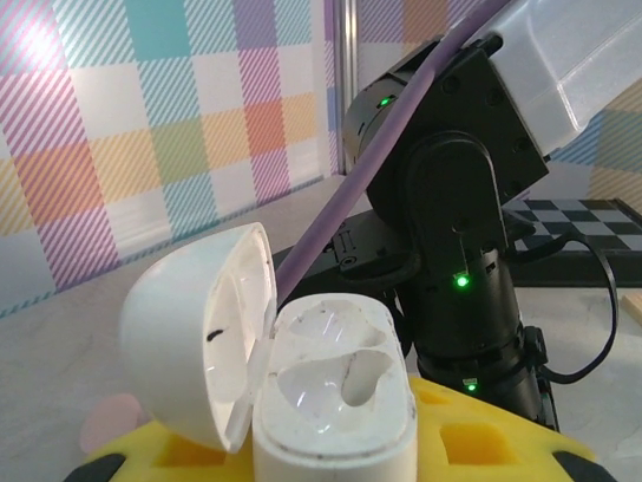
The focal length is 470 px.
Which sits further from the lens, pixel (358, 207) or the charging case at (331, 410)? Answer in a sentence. Between the charging case at (331, 410) and pixel (358, 207), the object deeper in the scene is pixel (358, 207).
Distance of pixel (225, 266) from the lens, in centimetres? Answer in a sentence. Pixel (225, 266) has a depth from the camera of 6.3 centimetres.
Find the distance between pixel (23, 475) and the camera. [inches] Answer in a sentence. Seen from the camera, pixel (23, 475) lies at a depth of 13.8 inches.
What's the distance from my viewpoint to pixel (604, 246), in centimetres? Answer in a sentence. From the lens, pixel (604, 246) is about 53.4 centimetres away.
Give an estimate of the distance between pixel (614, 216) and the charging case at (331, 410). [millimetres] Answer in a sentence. Pixel (614, 216) and the charging case at (331, 410) sit about 678 millimetres from each other.
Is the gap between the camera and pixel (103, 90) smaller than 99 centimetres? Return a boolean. true
